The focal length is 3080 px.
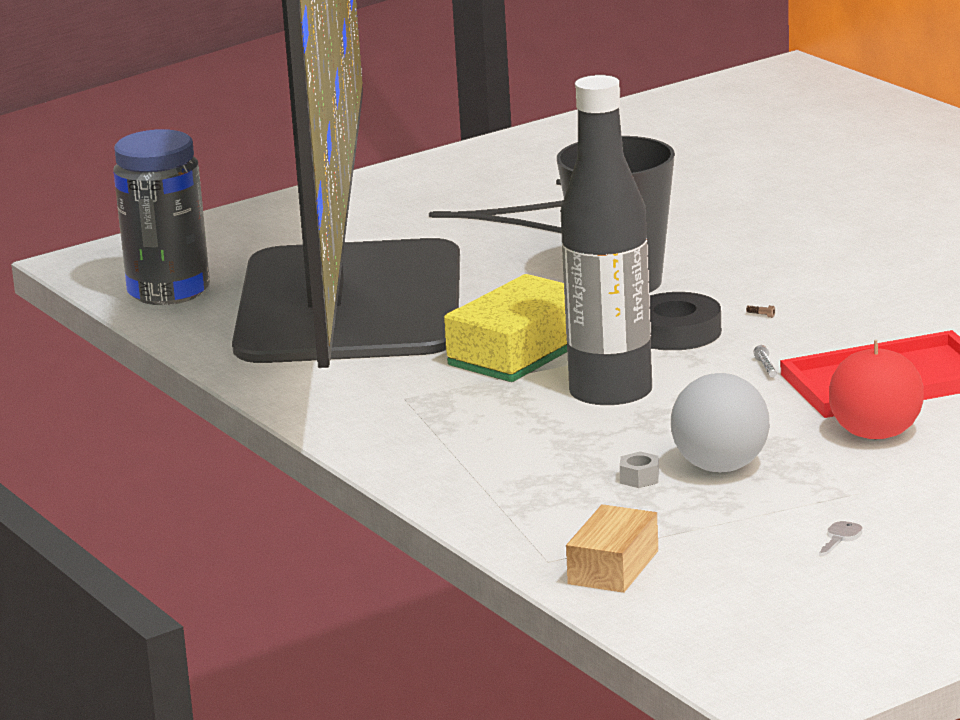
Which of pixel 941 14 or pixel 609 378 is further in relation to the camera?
pixel 941 14

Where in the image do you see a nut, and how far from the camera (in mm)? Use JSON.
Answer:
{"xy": [639, 469], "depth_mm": 2055}

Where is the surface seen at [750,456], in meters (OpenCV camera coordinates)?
(0.180, 0.064, 2.054)

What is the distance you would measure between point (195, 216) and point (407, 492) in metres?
0.413

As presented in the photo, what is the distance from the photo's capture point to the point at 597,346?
2.169m

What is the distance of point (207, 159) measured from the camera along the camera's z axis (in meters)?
4.799

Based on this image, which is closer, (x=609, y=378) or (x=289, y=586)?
(x=609, y=378)

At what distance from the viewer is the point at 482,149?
2.703m

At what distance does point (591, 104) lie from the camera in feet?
6.934

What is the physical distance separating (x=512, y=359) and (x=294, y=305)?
0.223 metres

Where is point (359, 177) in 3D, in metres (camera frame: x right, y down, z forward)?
(-0.104, -0.157, 2.655)

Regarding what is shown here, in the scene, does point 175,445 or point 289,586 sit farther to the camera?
point 175,445

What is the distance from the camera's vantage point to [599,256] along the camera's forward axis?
2.141m

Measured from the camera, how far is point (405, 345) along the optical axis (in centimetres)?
228.7

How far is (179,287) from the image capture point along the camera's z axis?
7.878 feet

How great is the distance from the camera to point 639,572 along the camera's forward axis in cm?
194.6

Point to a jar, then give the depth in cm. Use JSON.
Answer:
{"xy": [161, 217], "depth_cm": 237.6}

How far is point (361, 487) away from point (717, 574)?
0.909 feet

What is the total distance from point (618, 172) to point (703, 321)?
18.3 cm
